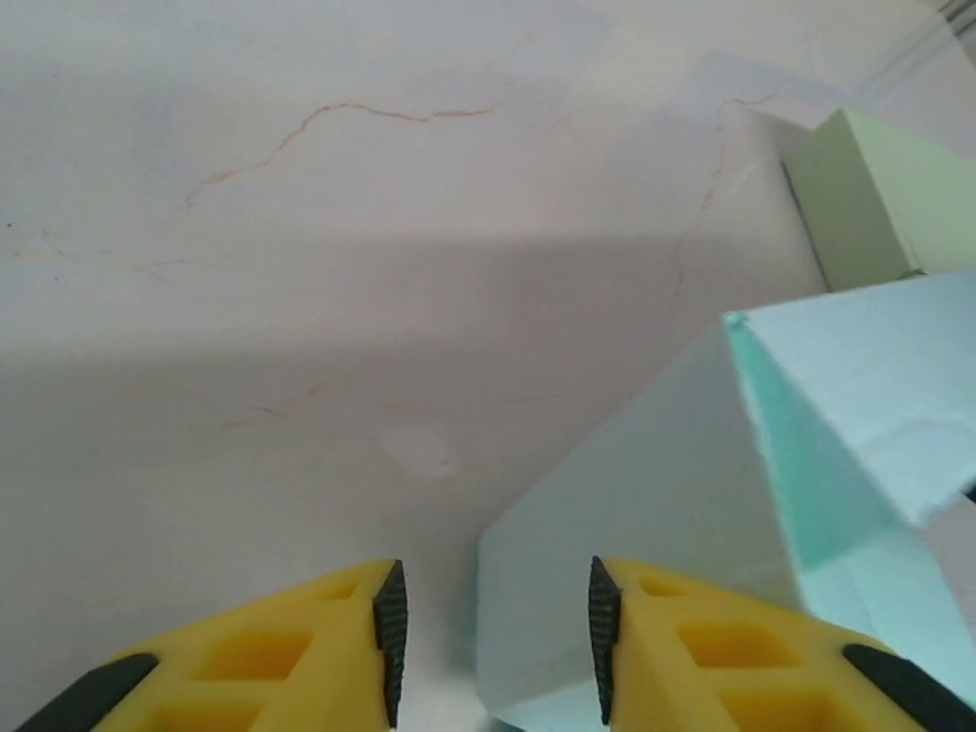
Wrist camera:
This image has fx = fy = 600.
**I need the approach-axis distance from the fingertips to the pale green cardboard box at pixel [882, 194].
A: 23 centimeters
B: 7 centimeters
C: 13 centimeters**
A

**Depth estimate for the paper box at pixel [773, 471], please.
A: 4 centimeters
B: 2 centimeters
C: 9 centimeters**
C

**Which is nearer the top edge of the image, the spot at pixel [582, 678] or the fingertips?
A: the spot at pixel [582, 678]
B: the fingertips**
B

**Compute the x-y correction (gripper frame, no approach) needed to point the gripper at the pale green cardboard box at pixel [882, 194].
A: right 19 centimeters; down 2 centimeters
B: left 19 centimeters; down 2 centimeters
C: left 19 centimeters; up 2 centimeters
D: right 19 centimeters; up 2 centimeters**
D

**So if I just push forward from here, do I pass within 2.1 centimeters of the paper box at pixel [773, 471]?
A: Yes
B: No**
B

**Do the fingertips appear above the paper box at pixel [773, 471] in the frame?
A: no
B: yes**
A

